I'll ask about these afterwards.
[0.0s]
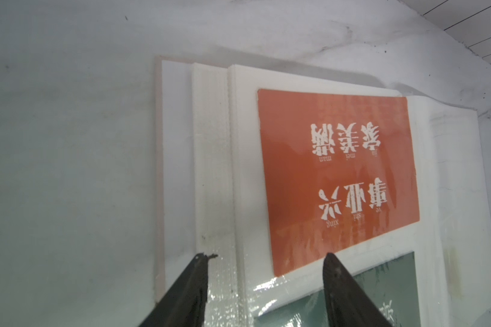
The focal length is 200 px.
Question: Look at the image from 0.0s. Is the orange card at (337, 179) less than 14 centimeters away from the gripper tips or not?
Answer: Yes.

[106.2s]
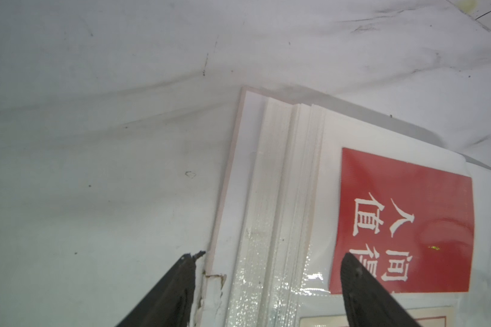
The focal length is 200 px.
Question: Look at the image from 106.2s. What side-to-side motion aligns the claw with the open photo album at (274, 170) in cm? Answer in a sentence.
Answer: Relative to the jaws, the side-to-side position of the open photo album at (274, 170) is 1 centimeter right.

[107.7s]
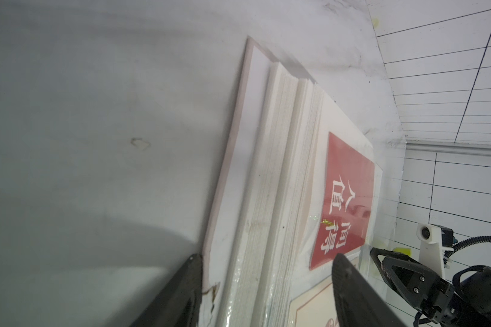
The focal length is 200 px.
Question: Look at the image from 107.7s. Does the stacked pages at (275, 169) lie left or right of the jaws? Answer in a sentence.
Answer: To grasp the stacked pages at (275, 169), the jaws have to slide right.

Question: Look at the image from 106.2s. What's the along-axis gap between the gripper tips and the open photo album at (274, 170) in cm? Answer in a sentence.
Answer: The forward distance from the fingertips along the gripper's pointing direction to the open photo album at (274, 170) is 7 centimeters.

